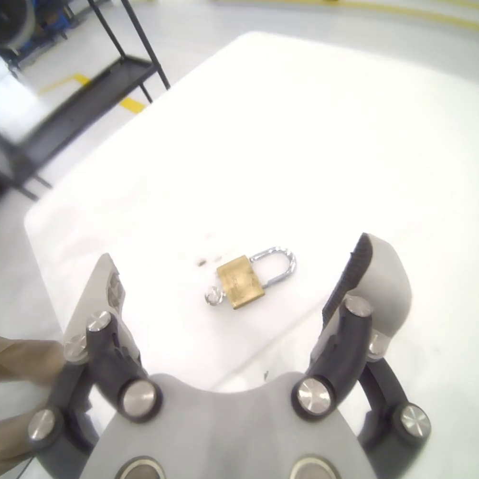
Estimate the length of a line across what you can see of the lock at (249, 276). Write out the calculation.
Real size ≈ 10.2 cm
Edges: (205, 299), (293, 254)
Apparent size = √((293 - 205)² + (299 - 254)²) = 99 px
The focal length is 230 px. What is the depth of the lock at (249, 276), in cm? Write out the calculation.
Depth = focal length · real size / apparent size = 230 · 10.2 / 99 = 23.7 cm
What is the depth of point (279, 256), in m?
0.24
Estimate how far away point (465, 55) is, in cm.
102.2
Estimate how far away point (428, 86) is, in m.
0.28
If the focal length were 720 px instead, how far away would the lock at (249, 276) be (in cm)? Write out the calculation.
Depth = focal length · real size / apparent size = 720 · 10.2 / 99 = 74.2 cm
